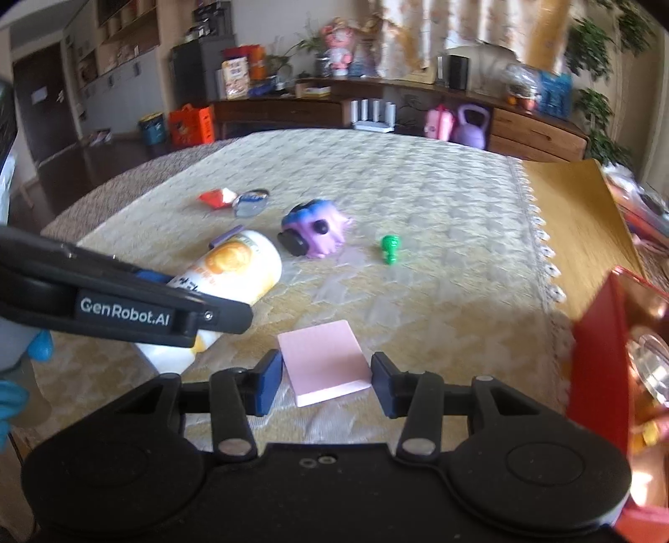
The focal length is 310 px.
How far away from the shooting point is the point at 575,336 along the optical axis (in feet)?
0.60

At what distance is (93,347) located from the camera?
0.19 m

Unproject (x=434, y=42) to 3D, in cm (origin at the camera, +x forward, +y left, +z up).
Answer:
(123.5, -57.1, 131.5)

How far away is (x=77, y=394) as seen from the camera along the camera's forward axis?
162mm

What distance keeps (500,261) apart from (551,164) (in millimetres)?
372

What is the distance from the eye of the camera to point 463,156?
1.538ft

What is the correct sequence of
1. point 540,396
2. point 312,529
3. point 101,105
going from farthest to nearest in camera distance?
point 101,105 → point 540,396 → point 312,529

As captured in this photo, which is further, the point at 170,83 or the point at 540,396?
the point at 170,83

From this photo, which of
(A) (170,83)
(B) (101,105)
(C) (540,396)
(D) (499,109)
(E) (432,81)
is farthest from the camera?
(B) (101,105)

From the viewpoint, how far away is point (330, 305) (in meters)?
0.23

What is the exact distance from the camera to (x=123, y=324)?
8.2 centimetres

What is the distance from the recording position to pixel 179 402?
0.253 feet

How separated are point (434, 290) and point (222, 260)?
0.515ft

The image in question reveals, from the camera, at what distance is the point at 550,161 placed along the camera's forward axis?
1.14 metres

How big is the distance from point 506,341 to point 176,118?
9.004ft

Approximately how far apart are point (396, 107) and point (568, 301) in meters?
1.85

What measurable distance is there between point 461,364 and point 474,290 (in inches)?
2.97

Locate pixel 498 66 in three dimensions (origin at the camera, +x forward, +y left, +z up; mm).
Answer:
(1239, -960, 1238)

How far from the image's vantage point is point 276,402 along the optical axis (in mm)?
168

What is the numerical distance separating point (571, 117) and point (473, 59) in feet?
2.13

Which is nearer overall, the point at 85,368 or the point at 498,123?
the point at 85,368

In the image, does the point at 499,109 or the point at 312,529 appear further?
the point at 499,109

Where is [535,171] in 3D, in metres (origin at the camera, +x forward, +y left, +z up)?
(0.440, -0.370, 0.202)
